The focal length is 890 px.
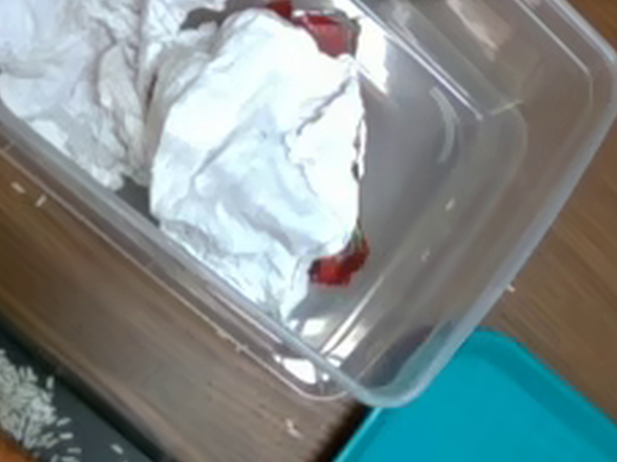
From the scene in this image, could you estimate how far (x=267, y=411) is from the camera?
0.44 m

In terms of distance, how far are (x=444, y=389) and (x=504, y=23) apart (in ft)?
0.61

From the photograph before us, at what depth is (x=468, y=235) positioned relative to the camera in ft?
1.46

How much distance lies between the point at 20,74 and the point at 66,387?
14.5 centimetres

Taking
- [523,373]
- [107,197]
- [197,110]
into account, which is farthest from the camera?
[523,373]

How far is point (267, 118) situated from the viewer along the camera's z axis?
0.39m

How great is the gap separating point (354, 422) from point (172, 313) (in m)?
0.11

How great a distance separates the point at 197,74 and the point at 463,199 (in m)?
0.16

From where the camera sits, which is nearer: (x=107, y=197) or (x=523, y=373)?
(x=107, y=197)

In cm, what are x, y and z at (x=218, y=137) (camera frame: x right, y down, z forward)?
(-3.9, -4.0, 38.5)

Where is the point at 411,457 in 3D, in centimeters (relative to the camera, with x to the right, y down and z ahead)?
(5.3, 11.9, 45.7)

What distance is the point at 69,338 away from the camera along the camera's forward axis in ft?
1.35

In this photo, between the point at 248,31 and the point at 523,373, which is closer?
the point at 248,31

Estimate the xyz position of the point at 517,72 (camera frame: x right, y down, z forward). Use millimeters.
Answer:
(99, -75, 436)

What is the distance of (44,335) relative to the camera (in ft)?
1.34

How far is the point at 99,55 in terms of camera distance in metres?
0.40

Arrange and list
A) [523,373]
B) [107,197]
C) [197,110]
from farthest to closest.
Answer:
1. [523,373]
2. [197,110]
3. [107,197]

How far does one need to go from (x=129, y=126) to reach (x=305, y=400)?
161mm

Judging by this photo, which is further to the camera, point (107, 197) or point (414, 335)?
point (414, 335)

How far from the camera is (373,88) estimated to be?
1.524 feet

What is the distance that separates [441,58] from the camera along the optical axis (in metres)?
0.47

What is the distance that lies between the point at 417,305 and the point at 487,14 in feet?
0.45

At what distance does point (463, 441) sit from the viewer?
0.47 metres
